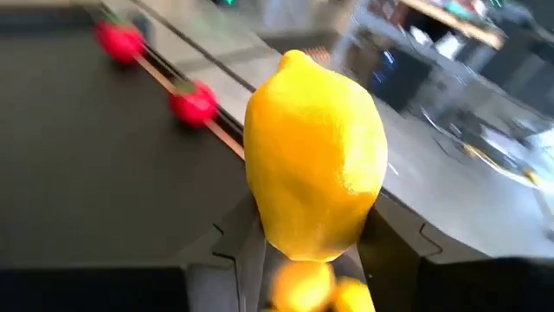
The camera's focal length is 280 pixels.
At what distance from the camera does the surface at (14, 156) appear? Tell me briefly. Roughly 33.5 centimeters from the viewpoint.
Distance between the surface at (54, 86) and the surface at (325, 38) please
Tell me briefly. Straight line: 347.2 centimeters.
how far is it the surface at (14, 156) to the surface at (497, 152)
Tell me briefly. Close to 327.2 centimeters.
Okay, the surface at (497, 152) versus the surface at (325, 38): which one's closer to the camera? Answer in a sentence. The surface at (497, 152) is closest.
